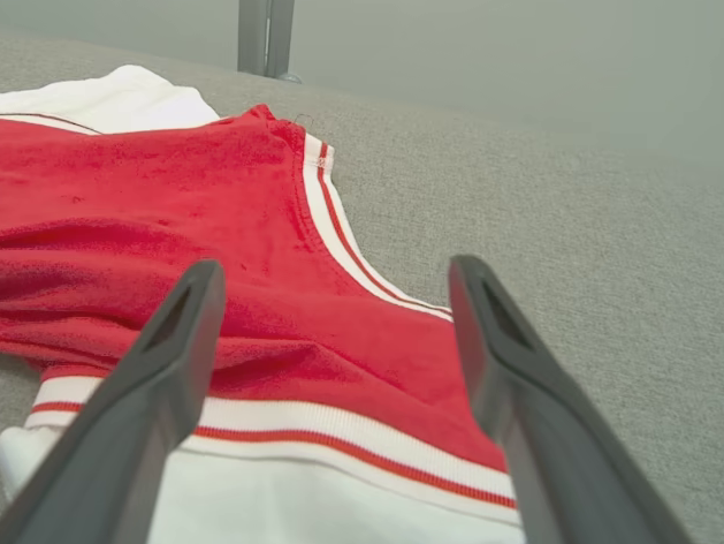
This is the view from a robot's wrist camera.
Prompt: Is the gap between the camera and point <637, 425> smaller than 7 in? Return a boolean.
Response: false

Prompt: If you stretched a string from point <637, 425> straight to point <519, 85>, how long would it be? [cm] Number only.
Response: 61.5

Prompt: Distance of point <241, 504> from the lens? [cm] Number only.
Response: 15.6

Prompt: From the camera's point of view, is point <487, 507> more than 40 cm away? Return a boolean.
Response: false

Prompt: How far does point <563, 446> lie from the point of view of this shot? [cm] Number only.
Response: 7.3

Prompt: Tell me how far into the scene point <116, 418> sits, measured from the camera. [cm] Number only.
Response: 7.1

